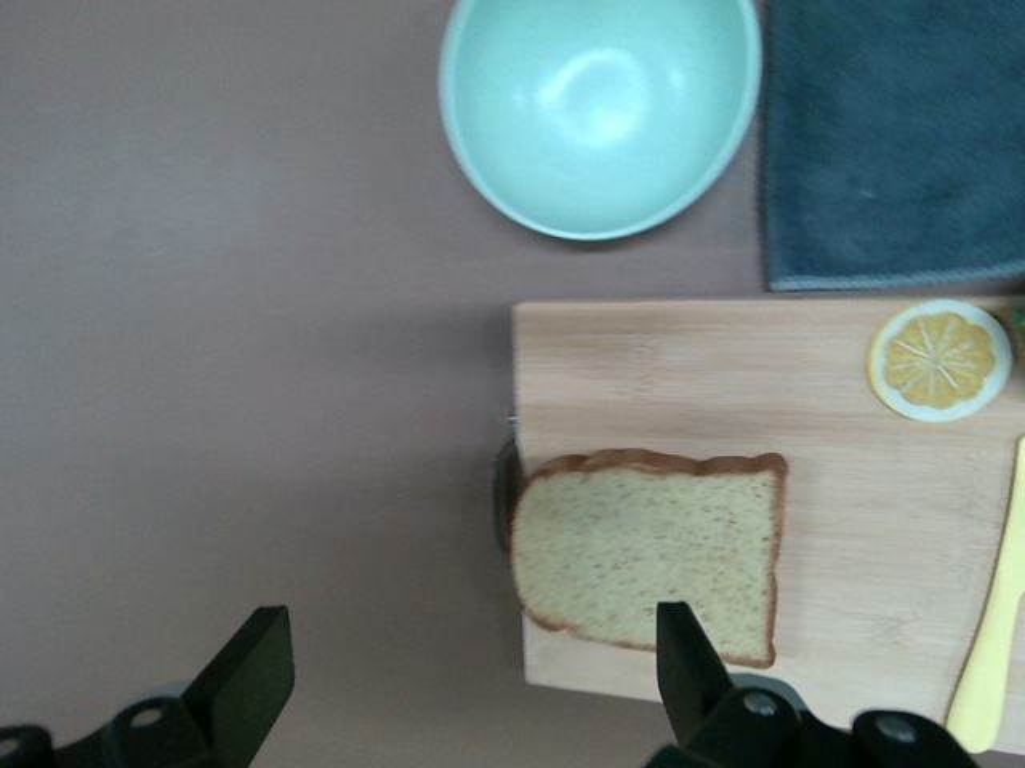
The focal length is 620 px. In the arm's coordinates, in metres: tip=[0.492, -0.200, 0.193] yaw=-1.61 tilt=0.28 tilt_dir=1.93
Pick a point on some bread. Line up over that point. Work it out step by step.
Bread: pixel (620, 532)
Spot straight below the gripper: (580, 421)
Error right in the picture ≈ 0.025 m
Error up in the picture ≈ -0.055 m
Picture right, in the arm's axes = (cos(yaw), sin(yaw)) = (cos(-1.61), sin(-1.61)) = (-0.039, -0.999)
Picture up, in the arm's axes = (-sin(yaw), cos(yaw)) = (0.999, -0.039)
Move = error right · picture right + error up · picture up = 0.025 · (-0.039, -0.999) + (-0.055) · (0.999, -0.039) = (-0.056, -0.023) m
Target = tip + move = (0.492, -0.200) + (-0.056, -0.023) = (0.436, -0.223) m
Distance to move = √((-0.056)² + (-0.023)²) = 0.061 m
Lined up already (within 0.02 m)? 0.061 ≥ 0.02, so no
